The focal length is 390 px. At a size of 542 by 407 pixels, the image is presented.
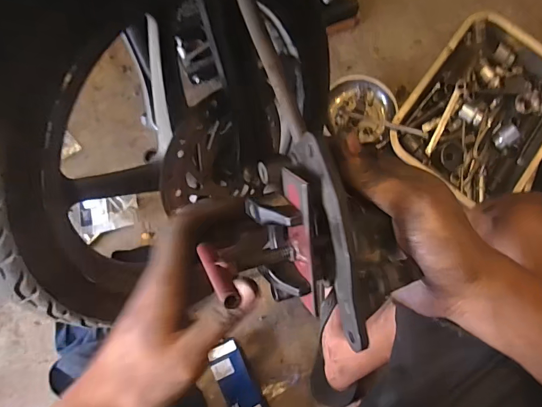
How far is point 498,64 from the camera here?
77.2cm

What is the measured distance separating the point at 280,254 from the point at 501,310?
0.461 ft

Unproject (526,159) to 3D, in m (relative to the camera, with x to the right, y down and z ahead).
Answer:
(0.516, -0.091, 0.713)

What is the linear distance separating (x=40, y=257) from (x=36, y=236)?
0.019 m

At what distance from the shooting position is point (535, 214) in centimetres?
27.4

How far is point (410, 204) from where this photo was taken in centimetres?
19.6

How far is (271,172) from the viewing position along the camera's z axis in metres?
0.216

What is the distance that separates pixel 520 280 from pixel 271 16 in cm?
41.2

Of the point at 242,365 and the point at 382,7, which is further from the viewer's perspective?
the point at 382,7

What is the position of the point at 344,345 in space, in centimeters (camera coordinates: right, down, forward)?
(11.3, 21.6, 56.5)

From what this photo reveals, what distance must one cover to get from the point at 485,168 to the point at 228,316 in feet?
2.366

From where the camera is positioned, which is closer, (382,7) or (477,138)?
(477,138)

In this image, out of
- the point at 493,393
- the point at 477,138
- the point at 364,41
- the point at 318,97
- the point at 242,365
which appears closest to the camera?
the point at 493,393

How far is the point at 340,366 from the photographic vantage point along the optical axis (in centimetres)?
58.5

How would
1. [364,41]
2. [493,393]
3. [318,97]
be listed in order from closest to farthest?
[493,393] → [318,97] → [364,41]

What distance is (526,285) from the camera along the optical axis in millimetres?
212

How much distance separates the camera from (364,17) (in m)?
0.851

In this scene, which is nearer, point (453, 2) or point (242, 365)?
point (242, 365)

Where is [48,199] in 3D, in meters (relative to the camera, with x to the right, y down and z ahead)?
(-0.186, -0.001, 0.379)

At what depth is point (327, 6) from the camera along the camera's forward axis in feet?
2.736

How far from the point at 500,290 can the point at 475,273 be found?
2.8 centimetres

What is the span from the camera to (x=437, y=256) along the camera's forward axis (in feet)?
0.627

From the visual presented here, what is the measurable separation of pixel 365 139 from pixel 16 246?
588 millimetres
